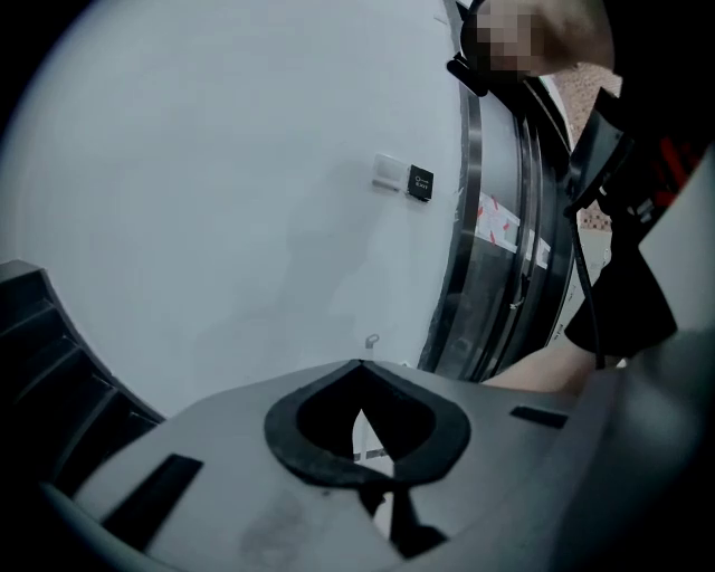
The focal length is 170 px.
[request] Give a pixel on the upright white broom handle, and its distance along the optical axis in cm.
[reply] I don't see the upright white broom handle anywhere in the frame.
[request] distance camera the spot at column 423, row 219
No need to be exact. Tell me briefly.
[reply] 50 centimeters or so.
